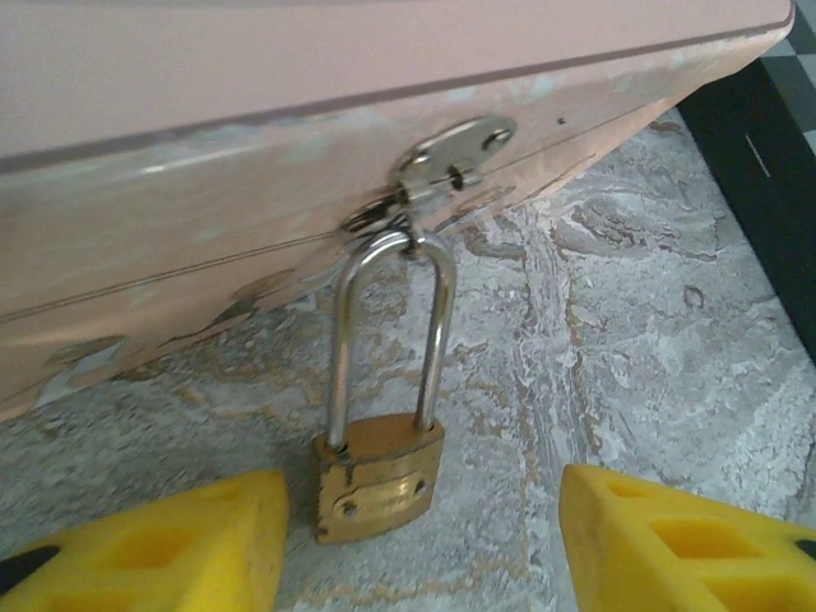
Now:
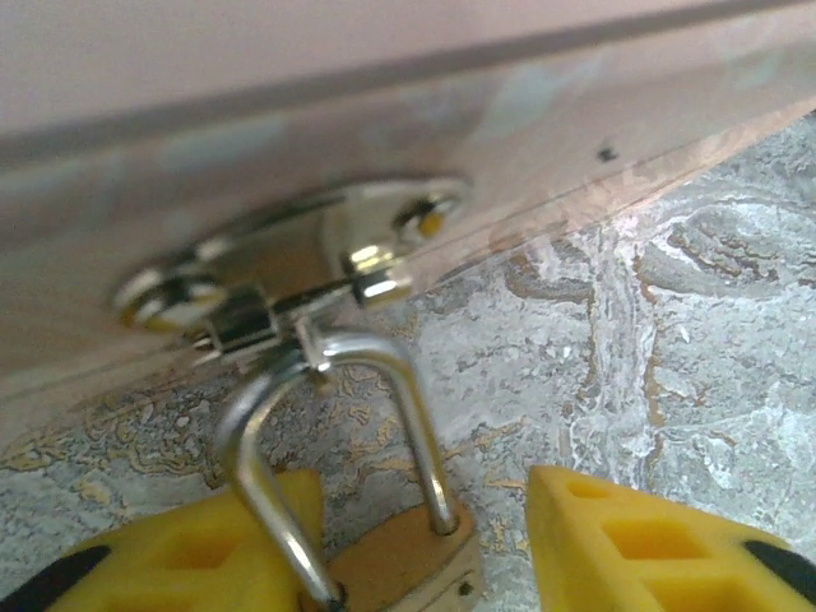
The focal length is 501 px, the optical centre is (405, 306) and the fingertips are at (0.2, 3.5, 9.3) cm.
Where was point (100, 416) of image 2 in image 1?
[191, 338]
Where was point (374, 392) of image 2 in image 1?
[383, 322]
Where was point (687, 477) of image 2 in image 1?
[601, 380]
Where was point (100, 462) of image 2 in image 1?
[193, 373]
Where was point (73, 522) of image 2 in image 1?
[179, 417]
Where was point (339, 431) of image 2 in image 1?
[362, 350]
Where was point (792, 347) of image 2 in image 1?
[660, 292]
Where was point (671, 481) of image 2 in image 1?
[590, 383]
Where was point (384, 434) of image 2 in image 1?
[393, 351]
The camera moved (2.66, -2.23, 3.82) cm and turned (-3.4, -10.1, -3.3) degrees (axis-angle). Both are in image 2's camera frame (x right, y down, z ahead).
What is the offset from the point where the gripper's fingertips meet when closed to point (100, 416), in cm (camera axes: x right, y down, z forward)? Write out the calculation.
In image 1: (191, 338)
Lens distortion: small
With the camera's turn undone = (191, 338) rotated by (3.4, 10.1, 3.3) degrees = (289, 298)
Parallax in x = 289 - 100 = 189 px
Pixels from centre = 289 - 405 = -116 px
Depth = (focal length * move right - pixels from centre * move ahead) / parallax = (501 * 2.66 - (-116) * 3.82) / 189 = (1332.66 - (-443.12)) / 189 = 1775.78 / 189 = 9.4 cm
Right of the camera = (x - centre x) * depth / focal length = (100 - 405) * 9.4 / 501 = -5.7 cm
Down from the camera = (y - centre y) * depth / focal length = (416 - 306) * 9.4 / 501 = 2.1 cm
Offset = (right, down, depth) - fingertips = (-5.7, 2.1, 9.4) - (0.2, 3.5, 9.3) = (-5.9, -1.4, 0.1) cm
Between the fingers? no
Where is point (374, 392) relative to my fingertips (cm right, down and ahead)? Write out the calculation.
In image 1: (383, 322)
Lens distortion: small
With the camera's turn undone = (383, 322) rotated by (3.4, 10.1, 3.3) degrees = (472, 293)
Parallax in y = 293 - 392 = -99 px
Pixels from centre = 293 - 306 = -13 px
Depth = (focal length * move down - pixels from centre * move ahead) / parallax = (501 * (-2.23) - (-13) * 3.82) / (-99) = (-1117.23 - (-49.66)) / (-99) = -1067.57 / (-99) = 10.8 cm
Right of the camera = (x - centre x) * depth / focal length = (374 - 405) * 10.8 / 501 = -0.7 cm
Down from the camera = (y - centre y) * depth / focal length = (392 - 306) * 10.8 / 501 = 1.9 cm
Offset = (right, down, depth) - fingertips = (-0.7, 1.9, 10.8) - (0.2, 3.5, 9.3) = (-0.9, -1.6, 1.5) cm
Between the fingers? no
